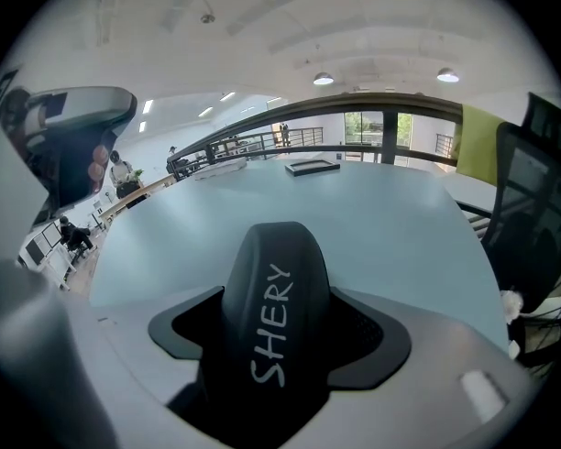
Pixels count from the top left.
<question>Can you tell how far pixel (247, 348) is from the camera? Reply in plain English.</question>
<answer>The depth is 6.2 centimeters.</answer>
<question>What's the camera's distance to pixel (336, 215)? Reply in plain English.</question>
<answer>It's about 20.0 centimeters away.</answer>
<question>pixel (226, 249) further than 35 centimeters from cam
True or false?</question>
<answer>False.</answer>
<question>the depth at pixel (368, 125)? Reply in plain English.</question>
<answer>The depth is 401.8 centimeters.</answer>
